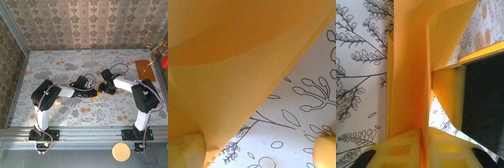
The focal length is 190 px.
fingertip plane to the paper located at <227, 51>	8 millimetres
the paper located at <227, 51> left/right of gripper	left
EE-frame vertical error the paper located at <227, 51>	45 millimetres up
